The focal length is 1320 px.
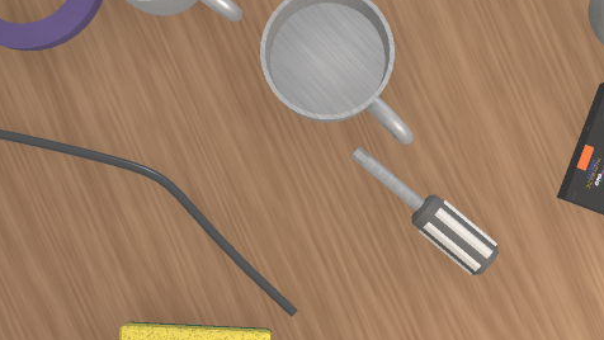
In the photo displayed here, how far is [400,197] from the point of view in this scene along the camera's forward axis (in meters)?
0.908

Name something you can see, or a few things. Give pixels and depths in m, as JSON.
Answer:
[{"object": "mug", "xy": [331, 57], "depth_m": 0.920}]

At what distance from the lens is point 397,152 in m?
0.924

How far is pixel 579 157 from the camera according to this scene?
89.3 cm

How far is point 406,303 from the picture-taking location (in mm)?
925

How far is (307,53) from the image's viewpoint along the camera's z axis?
920 mm

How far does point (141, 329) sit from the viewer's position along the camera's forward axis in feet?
2.968

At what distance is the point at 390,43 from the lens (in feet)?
2.771
